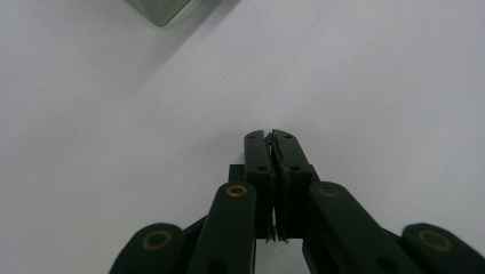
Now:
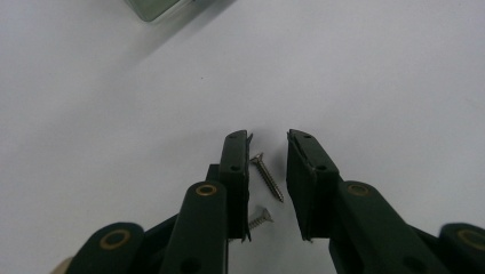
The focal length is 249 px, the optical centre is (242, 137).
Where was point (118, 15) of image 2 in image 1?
[129, 23]
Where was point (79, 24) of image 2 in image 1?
[90, 37]
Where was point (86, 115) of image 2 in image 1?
[113, 130]
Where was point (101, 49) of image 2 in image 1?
[117, 60]
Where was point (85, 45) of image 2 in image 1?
[99, 58]
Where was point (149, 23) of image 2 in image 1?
[162, 27]
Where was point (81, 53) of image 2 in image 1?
[97, 66]
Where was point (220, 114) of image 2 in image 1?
[248, 112]
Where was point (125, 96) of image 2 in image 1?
[149, 105]
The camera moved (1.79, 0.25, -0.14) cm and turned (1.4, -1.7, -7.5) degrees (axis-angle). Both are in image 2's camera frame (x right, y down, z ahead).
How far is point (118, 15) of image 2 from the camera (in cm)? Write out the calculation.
Same point in image 1: (129, 23)
Lens distortion: small
With the camera's turn undone = (129, 23) rotated by (-1.4, 1.7, 7.5) degrees = (154, 19)
Shift in x = 154 - 118 = 36 px
Pixels from centre = 154 - 242 = -88 px
Depth = (focal length · move right - pixels from centre · move ahead) / shift = (249 · 1.79 - (-88) · (-0.14)) / 36 = (445.71 - 12.32) / 36 = 433.39 / 36 = 12.0 cm
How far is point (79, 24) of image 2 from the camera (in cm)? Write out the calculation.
Same point in image 1: (90, 37)
Lens distortion: small
With the camera's turn undone = (90, 37) rotated by (-1.4, 1.7, 7.5) degrees = (115, 28)
Shift in x = 115 - 79 = 36 px
Pixels from centre = 115 - 242 = -127 px
Depth = (focal length · move right - pixels from centre · move ahead) / shift = (249 · 1.79 - (-127) · (-0.14)) / 36 = (445.71 - 17.78) / 36 = 427.93 / 36 = 11.9 cm
